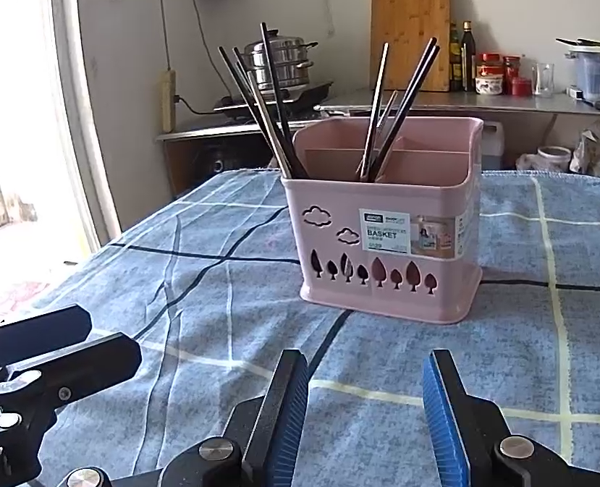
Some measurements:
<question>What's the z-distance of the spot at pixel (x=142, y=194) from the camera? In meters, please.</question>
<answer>1.587 meters</answer>
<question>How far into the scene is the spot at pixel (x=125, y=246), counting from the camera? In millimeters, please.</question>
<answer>558 millimeters</answer>
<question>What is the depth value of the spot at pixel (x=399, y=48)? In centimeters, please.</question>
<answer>153.4 centimeters</answer>
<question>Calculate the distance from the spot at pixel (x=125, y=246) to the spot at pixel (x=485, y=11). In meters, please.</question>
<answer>1.502 meters</answer>
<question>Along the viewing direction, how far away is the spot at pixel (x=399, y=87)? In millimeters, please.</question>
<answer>1584 millimeters</answer>
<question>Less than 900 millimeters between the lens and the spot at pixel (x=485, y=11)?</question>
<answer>no</answer>
